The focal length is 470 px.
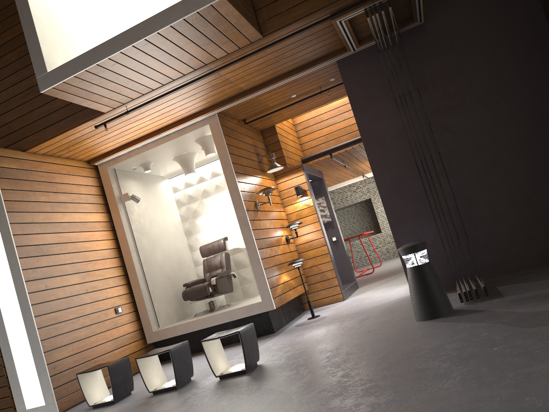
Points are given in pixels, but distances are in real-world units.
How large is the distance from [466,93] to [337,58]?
1.54 m

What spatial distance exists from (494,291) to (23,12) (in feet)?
17.3

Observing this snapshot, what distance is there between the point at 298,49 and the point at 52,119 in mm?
2999

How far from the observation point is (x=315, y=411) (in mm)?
2712

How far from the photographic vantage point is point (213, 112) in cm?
619

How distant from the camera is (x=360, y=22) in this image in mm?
5067

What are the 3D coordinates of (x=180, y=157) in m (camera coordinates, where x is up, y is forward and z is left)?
(1.12, 7.39, 1.46)

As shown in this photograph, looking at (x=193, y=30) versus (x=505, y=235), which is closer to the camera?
(x=193, y=30)

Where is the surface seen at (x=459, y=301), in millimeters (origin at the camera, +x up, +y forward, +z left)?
(-702, 4633, -1802)

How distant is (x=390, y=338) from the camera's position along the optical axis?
156 inches

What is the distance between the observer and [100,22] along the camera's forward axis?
5.58m

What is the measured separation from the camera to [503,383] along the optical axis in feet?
7.48

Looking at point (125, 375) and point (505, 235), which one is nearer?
point (125, 375)

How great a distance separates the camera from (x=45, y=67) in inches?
175

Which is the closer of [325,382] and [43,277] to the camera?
[325,382]

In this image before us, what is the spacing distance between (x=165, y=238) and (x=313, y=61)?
3.73 meters

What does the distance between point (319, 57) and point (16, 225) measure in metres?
3.98

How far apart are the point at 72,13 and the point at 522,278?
550cm

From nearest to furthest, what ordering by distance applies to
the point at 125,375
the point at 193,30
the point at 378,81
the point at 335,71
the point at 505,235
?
the point at 193,30 < the point at 125,375 < the point at 505,235 < the point at 378,81 < the point at 335,71

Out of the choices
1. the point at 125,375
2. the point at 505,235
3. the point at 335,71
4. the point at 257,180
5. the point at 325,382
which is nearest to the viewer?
the point at 325,382

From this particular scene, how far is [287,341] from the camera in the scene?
5.33 meters

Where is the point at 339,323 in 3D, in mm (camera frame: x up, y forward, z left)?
(-1089, 5504, -749)

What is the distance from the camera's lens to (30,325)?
5.17 m
